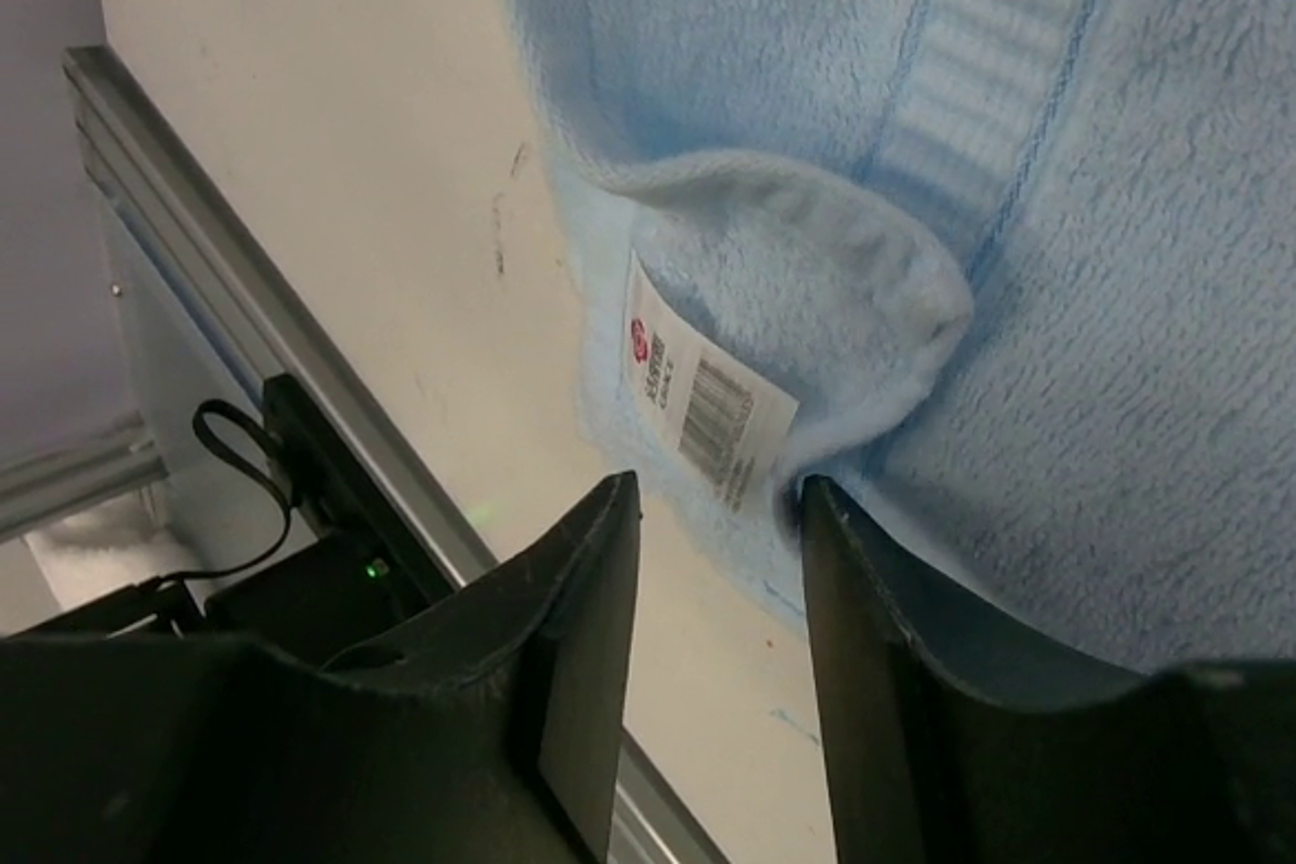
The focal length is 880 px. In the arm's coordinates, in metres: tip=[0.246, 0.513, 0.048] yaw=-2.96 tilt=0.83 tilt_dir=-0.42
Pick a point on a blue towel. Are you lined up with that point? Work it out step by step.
Blue towel: at (1015, 142)
Going straight down, the gripper lands at: (757, 470)
Error right in the picture ≈ 0.033 m
Error up in the picture ≈ 0.060 m
Picture right, in the arm's axes = (cos(yaw), sin(yaw)) = (cos(-2.96), sin(-2.96)) = (-0.984, -0.181)
Picture up, in the arm's axes = (-sin(yaw), cos(yaw)) = (0.181, -0.984)
Move = error right · picture right + error up · picture up = 0.033 · (-0.984, -0.181) + 0.060 · (0.181, -0.984) = (-0.022, -0.065) m
Goal = tip + move = (0.246, 0.513) + (-0.022, -0.065) = (0.224, 0.448) m
Distance to move = √((-0.022)² + (-0.065)²) = 0.069 m
Lined up (within 0.02 m)? 0.069 ≥ 0.02, so no
